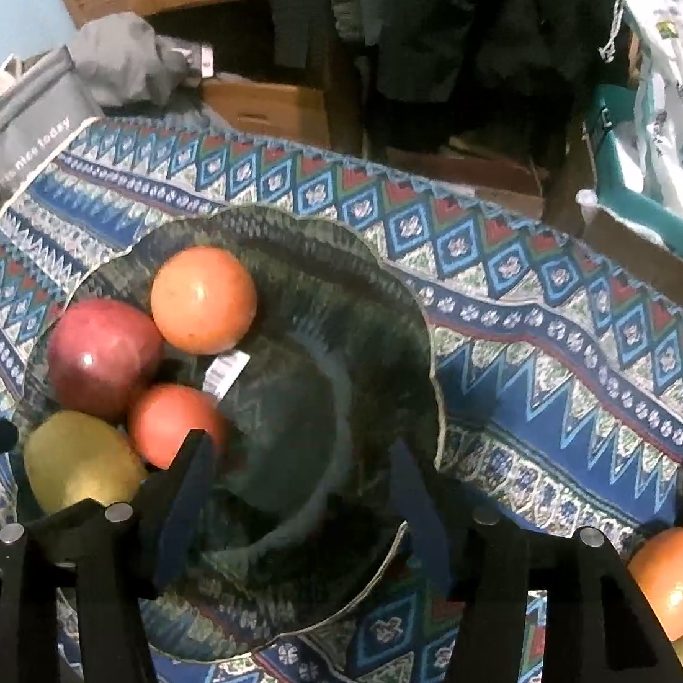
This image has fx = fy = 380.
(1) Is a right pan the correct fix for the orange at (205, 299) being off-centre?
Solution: no
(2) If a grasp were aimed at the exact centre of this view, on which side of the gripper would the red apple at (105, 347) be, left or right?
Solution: left
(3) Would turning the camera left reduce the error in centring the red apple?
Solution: yes
